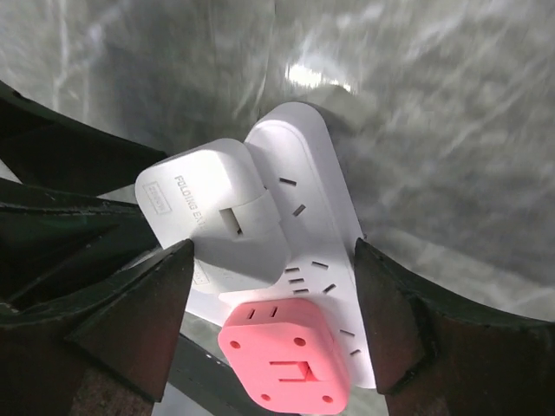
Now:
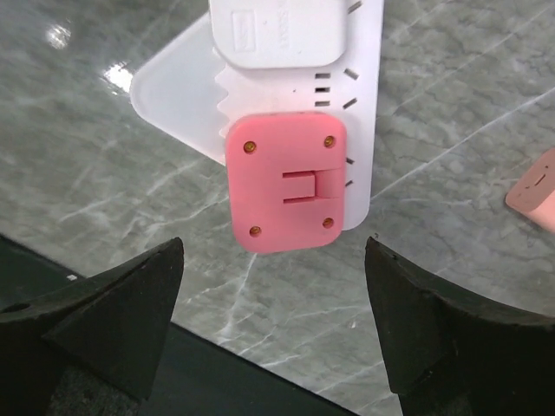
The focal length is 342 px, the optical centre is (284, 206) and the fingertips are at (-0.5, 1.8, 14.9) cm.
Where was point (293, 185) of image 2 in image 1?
[282, 370]
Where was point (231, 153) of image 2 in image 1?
[224, 347]
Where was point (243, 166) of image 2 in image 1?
[235, 355]
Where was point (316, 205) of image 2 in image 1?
[309, 386]
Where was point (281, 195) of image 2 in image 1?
[275, 376]
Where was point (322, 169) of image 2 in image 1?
[302, 360]
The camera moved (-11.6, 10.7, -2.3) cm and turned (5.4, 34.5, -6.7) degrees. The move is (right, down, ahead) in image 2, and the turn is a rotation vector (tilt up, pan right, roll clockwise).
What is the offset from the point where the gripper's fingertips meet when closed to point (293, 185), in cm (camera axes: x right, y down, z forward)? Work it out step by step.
In image 1: (282, 370)
Lens distortion: small
Without the rotation = (282, 370) rotated by (-5.4, -34.5, 6.7) degrees = (7, 444)
Shift in x = 7 - 293 = -286 px
Pixels from centre = 7 - 284 = -277 px
Depth = (focal length · move right - pixels from centre · move ahead) / shift = (342 · (-11.6) - (-277) · (-2.3)) / (-286) = (-3967.2 - 637.1) / (-286) = -4604.3 / (-286) = 16.1 cm
Right of the camera = (x - centre x) · depth / focal length = (293 - 284) · 16.1 / 342 = 0.4 cm
Down from the camera = (y - centre y) · depth / focal length = (185 - 206) · 16.1 / 342 = -1.0 cm
From the fingertips = (right, down, depth) - fingertips = (0.4, -1.0, 16.1) - (-0.5, 1.8, 14.9) = (0.9, -2.8, 1.2) cm
Between the fingers? no
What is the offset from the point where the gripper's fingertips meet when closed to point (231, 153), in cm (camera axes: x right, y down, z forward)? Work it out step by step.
In image 1: (224, 347)
Lens distortion: small
Without the rotation = (224, 347) rotated by (-5.4, -34.5, 6.7) degrees = (-96, 429)
Shift in x = -96 - 231 = -327 px
Pixels from centre = -96 - 284 = -380 px
Depth = (focal length · move right - pixels from centre · move ahead) / shift = (342 · (-11.6) - (-380) · (-2.3)) / (-327) = (-3967.2 - 874) / (-327) = -4841.2 / (-327) = 14.8 cm
Right of the camera = (x - centre x) · depth / focal length = (231 - 284) · 14.8 / 342 = -2.3 cm
Down from the camera = (y - centre y) · depth / focal length = (153 - 206) · 14.8 / 342 = -2.3 cm
From the fingertips = (right, down, depth) - fingertips = (-2.3, -2.3, 14.8) - (-0.5, 1.8, 14.9) = (-1.8, -4.1, -0.1) cm
Between the fingers? no
